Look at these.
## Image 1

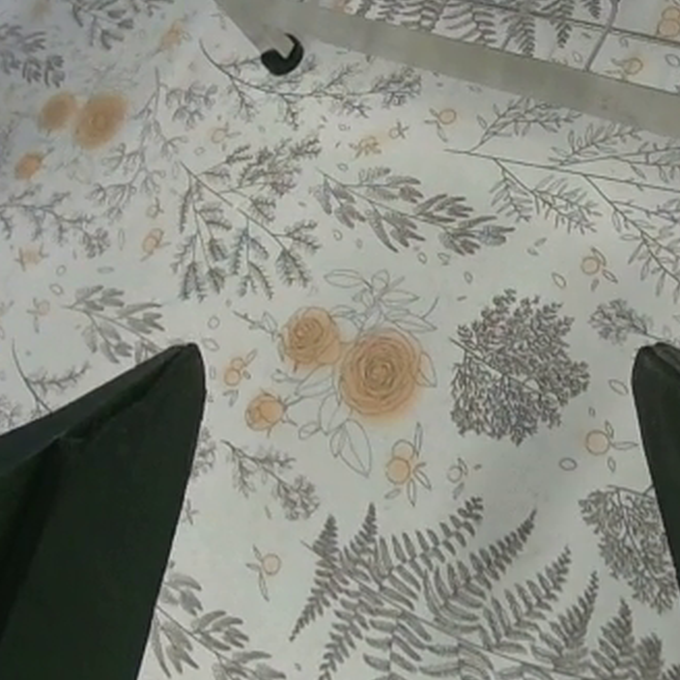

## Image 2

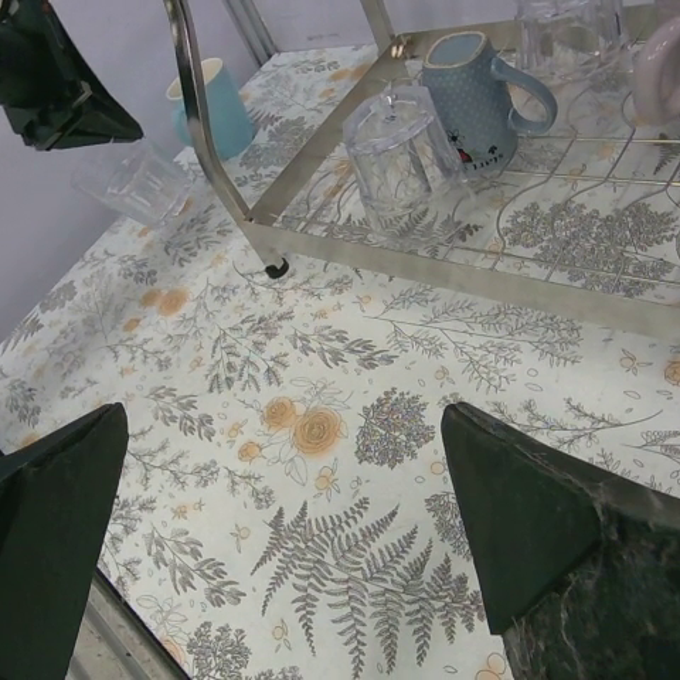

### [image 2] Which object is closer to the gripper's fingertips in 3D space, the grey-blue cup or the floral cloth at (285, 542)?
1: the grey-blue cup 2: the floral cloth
2

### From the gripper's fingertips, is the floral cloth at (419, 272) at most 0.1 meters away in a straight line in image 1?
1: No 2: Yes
1

